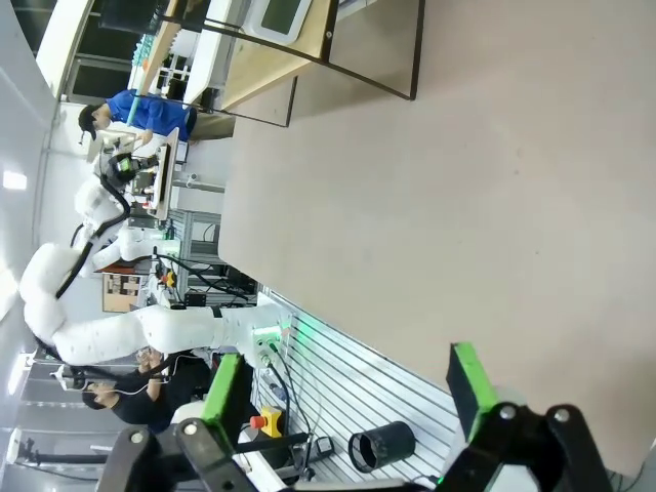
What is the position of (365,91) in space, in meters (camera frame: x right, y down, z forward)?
(0.064, -0.276, 0.586)

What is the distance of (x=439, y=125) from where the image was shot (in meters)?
0.451

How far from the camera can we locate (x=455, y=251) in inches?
16.73

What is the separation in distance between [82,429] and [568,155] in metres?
4.656

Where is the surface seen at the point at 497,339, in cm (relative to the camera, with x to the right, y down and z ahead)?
(18.5, 9.5, 36.6)

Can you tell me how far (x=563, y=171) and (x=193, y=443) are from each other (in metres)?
0.376

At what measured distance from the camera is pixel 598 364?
0.876 ft

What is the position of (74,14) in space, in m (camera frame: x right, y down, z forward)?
(-3.320, -3.120, 3.229)

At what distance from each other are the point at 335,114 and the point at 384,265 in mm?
313

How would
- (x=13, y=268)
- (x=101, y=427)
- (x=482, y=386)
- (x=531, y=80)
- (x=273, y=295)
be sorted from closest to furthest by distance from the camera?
(x=482, y=386)
(x=531, y=80)
(x=273, y=295)
(x=101, y=427)
(x=13, y=268)

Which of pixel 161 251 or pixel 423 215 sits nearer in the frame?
pixel 423 215

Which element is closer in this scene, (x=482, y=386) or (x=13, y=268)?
(x=482, y=386)

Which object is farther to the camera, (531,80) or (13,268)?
(13,268)

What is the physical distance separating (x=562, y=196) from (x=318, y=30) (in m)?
0.349

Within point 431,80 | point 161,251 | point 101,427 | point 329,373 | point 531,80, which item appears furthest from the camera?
point 101,427

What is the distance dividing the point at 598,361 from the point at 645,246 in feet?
0.375

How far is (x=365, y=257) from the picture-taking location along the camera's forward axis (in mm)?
566

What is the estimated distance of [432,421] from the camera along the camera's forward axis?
596mm

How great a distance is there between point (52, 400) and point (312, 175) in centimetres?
464.7

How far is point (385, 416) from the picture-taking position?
2.297ft

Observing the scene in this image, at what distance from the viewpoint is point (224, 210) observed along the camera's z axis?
1.152m

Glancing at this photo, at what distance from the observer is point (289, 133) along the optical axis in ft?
2.651

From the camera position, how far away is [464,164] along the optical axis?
0.417 m
